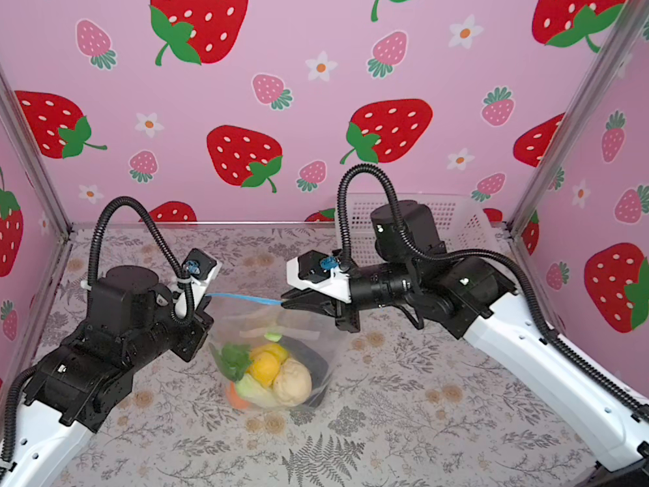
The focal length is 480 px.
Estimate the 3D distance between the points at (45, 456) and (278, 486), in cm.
50.4
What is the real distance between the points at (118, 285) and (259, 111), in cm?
65.5
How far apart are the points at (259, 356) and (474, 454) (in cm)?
43.6
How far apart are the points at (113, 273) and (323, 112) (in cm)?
68.7
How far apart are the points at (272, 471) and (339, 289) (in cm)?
42.1
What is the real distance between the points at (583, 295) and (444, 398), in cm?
38.5
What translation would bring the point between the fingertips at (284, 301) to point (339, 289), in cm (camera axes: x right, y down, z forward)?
6.9, -2.0, -6.4
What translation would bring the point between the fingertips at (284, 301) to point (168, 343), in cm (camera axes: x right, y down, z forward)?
-14.8, 4.8, -8.4
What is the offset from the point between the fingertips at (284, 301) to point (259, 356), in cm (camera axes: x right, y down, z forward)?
-3.7, 10.8, 15.8
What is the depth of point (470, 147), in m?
1.109
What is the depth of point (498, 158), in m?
1.126
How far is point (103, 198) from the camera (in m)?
1.213
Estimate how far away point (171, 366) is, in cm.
98.6
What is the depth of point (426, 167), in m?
1.150
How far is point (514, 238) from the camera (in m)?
1.266
